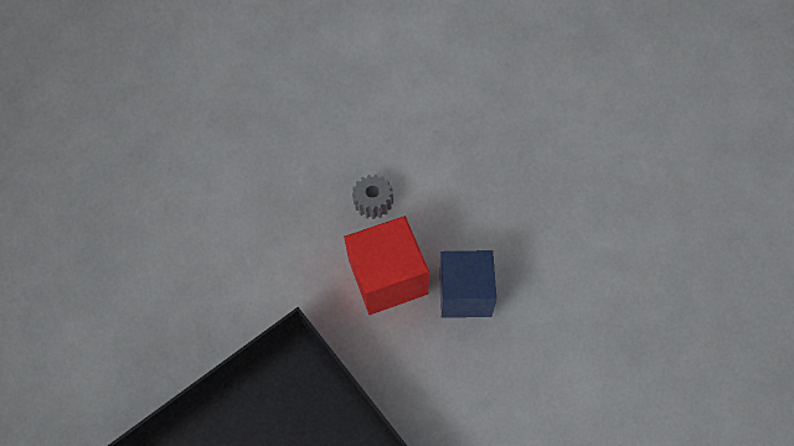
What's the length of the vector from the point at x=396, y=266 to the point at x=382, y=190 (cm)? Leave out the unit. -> 6.5
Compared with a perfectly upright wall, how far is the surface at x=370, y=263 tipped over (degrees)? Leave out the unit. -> 90
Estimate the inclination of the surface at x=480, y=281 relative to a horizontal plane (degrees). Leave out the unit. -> 0
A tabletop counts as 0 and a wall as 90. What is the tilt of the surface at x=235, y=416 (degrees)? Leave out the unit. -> 0
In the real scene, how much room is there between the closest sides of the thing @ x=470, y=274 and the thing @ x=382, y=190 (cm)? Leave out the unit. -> 4.9
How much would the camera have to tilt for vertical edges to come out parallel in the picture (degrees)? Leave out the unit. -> 62
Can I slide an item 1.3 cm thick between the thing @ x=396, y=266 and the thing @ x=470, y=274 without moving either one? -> No.
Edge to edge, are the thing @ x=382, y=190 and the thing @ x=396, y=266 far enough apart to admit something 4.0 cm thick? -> No.
